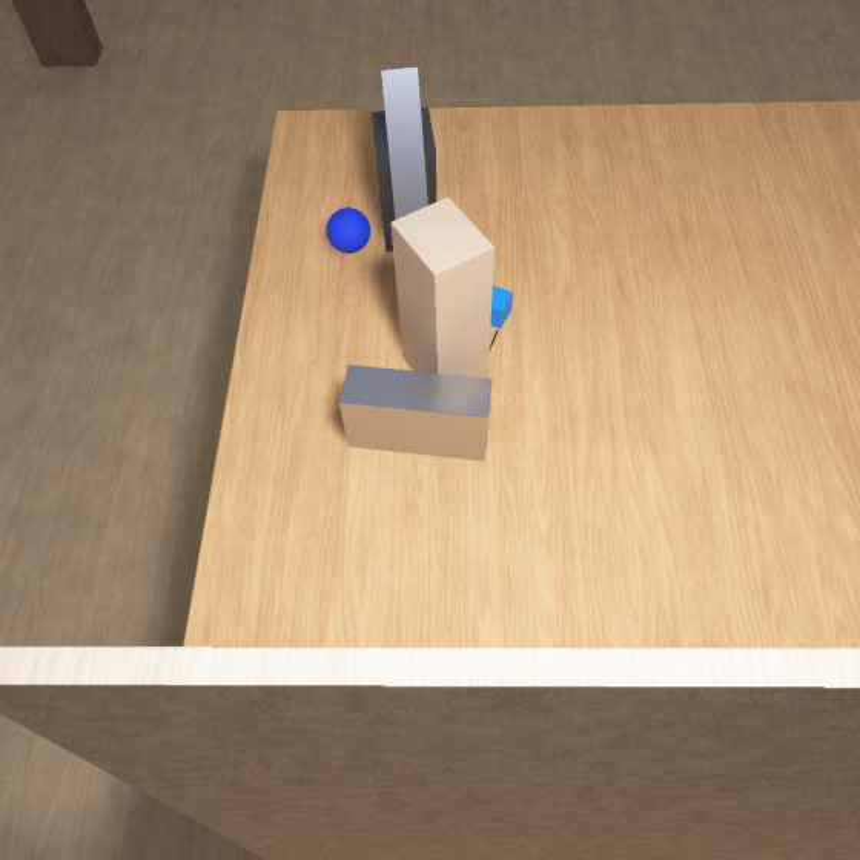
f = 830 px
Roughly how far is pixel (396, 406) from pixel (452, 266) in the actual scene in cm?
Roughly 15.5 centimetres.
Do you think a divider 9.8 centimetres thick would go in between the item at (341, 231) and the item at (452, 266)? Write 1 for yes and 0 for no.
1
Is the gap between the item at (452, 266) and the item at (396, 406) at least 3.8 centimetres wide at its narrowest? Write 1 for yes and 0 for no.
0
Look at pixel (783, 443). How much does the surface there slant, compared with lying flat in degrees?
Roughly 0°.
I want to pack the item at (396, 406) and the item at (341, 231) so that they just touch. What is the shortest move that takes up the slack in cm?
Roughly 23.1 centimetres.
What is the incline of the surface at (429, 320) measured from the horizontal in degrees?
Roughly 90°.
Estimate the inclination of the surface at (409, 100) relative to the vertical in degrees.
Roughly 24°.
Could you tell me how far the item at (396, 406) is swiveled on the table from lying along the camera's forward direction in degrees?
Roughly 79°.
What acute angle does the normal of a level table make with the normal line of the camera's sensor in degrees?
Roughly 33°.
